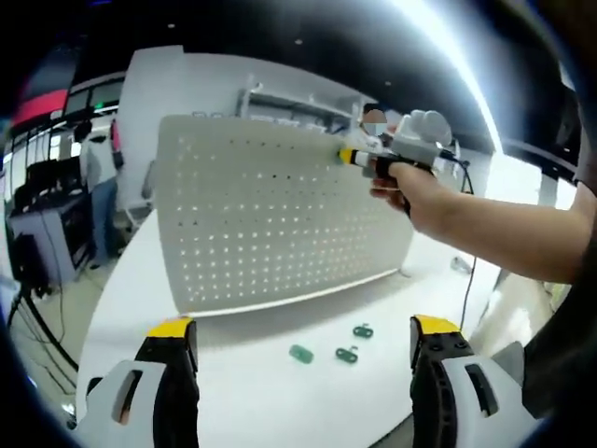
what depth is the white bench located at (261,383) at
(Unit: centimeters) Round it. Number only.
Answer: 24
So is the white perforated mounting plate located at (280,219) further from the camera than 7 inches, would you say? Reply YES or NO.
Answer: YES
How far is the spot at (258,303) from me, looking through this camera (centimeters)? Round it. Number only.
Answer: 41
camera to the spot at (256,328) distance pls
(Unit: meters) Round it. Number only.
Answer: 0.35
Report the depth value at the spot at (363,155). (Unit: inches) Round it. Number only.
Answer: 11
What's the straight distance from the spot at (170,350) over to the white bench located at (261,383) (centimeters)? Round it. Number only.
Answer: 26
